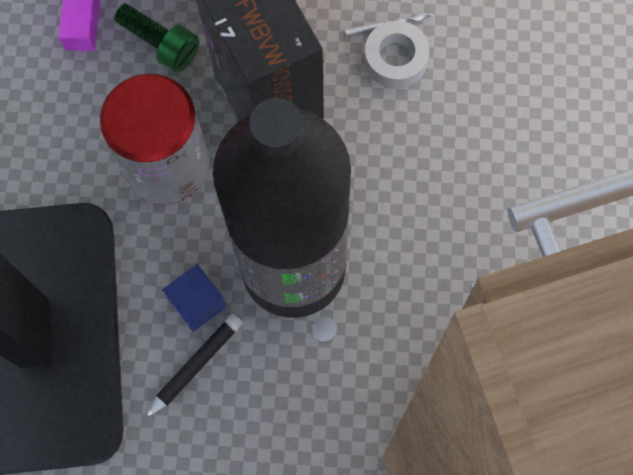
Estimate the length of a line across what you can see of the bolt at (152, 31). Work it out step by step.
Real span ≈ 7.9 cm
Opposite edges: (116, 9), (193, 58)
Apparent span = √((193 − 116)² + (58 − 9)²) = 91 px
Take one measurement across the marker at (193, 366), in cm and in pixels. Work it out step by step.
Real span ≈ 10.6 cm
Opposite edges: (148, 415), (238, 318)
Apparent span = √((238 − 148)² + (415 − 318)²) = 132 px
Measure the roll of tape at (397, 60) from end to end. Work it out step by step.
Real span ≈ 6.0 cm
Opposite edges: (397, 21), (397, 87)
Apparent span = 87 − 21 = 66 px
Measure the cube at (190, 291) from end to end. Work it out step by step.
Real span ≈ 4.4 cm
Opposite edges: (179, 276), (210, 318)
Apparent span = √((210 − 179)² + (318 − 276)²) = 52 px
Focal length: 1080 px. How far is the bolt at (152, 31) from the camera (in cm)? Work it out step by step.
Distance = focal length × real span ÷ apparent span = 1080 × 7.9 ÷ 91 = 93.8 cm
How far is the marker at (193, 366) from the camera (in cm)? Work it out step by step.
Distance = focal length × real span ÷ apparent span = 1080 × 10.6 ÷ 132 = 86.7 cm
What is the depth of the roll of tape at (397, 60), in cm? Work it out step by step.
Distance = focal length × real span ÷ apparent span = 1080 × 6.0 ÷ 66 = 98.2 cm
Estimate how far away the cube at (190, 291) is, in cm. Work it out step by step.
Distance = focal length × real span ÷ apparent span = 1080 × 4.4 ÷ 52 = 91.4 cm
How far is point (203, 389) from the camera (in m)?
0.878
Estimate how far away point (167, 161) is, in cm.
83.2
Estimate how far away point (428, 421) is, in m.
0.515
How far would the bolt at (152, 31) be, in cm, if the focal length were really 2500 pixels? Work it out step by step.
Distance = focal length × real span ÷ apparent span = 2500 × 7.9 ÷ 91 = 217.0 cm
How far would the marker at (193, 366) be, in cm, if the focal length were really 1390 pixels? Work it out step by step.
Distance = focal length × real span ÷ apparent span = 1390 × 10.6 ÷ 132 = 111.6 cm
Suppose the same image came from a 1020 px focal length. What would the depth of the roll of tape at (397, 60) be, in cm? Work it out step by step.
Distance = focal length × real span ÷ apparent span = 1020 × 6.0 ÷ 66 = 92.7 cm
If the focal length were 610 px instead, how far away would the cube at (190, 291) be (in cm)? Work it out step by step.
Distance = focal length × real span ÷ apparent span = 610 × 4.4 ÷ 52 = 51.6 cm
